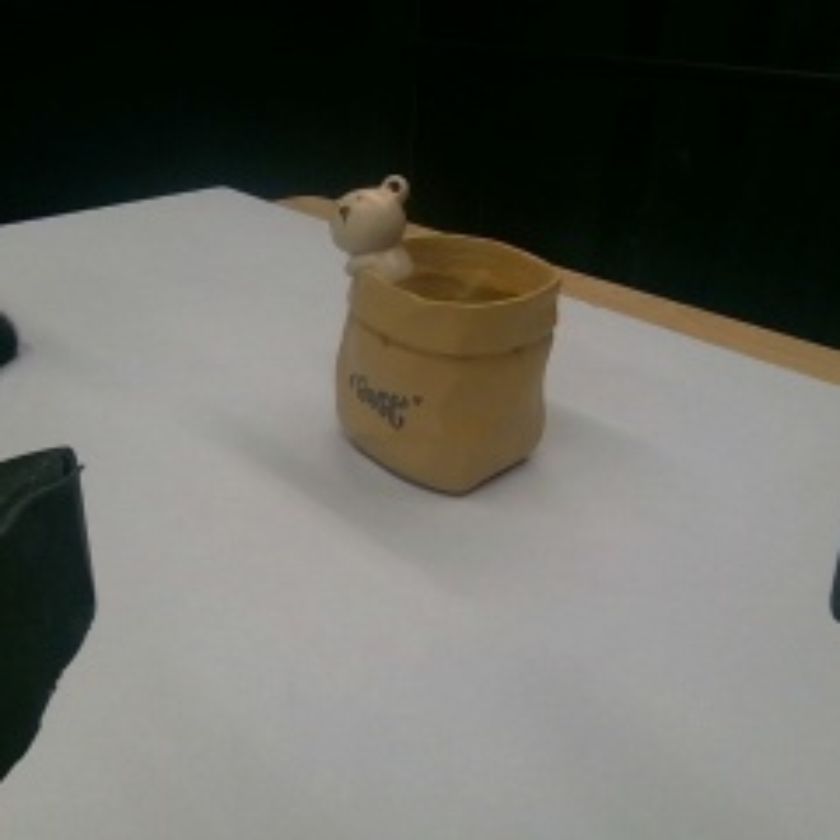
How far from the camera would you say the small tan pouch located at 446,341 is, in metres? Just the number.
0.255
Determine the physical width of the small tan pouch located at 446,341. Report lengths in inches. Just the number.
3.0
